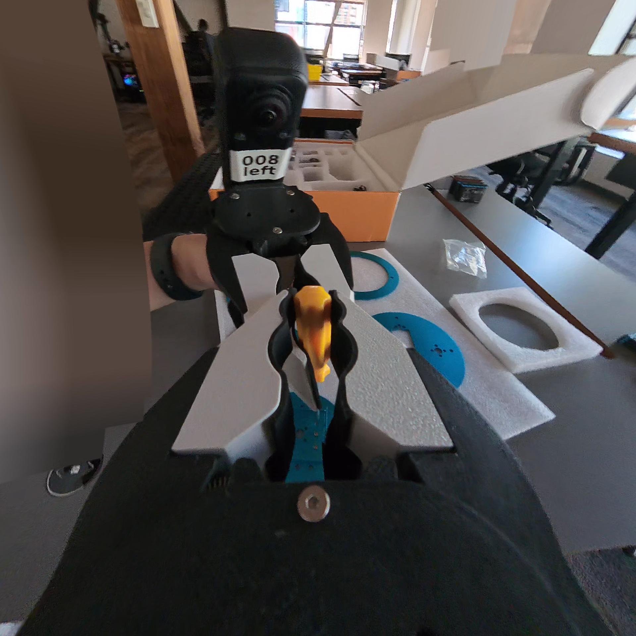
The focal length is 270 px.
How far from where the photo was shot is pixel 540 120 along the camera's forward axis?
369 mm

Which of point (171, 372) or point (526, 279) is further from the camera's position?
point (526, 279)

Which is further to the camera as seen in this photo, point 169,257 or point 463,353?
point 463,353

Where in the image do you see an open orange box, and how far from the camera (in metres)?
(344, 213), 0.426 metres

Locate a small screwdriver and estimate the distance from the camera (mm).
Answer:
(315, 330), 129 mm

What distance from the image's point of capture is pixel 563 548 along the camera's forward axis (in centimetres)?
18.0

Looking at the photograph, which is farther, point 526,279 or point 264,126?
point 526,279

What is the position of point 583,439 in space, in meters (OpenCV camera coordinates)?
(0.232, 0.107, 0.234)

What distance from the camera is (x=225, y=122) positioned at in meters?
0.14

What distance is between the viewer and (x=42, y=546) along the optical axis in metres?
0.17

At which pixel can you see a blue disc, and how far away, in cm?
(430, 347), 29.5 cm

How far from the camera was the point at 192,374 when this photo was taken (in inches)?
3.31

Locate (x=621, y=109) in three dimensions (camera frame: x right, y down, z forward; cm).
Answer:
(181.7, -124.6, 159.5)

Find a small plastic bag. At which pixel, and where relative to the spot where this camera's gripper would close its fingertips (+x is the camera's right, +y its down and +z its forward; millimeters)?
(464,254), offset (238, -88, 277)

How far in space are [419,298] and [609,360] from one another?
0.21 m

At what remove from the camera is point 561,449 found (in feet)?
0.74

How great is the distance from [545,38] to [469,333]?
5.15 meters

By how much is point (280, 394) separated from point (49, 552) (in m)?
0.22

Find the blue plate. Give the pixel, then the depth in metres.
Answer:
[306,444], 0.214 metres

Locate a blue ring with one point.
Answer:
(378,279)

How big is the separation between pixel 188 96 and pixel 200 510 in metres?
3.01

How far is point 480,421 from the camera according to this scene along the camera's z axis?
0.228ft

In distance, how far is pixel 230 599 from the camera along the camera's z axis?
1.56 inches
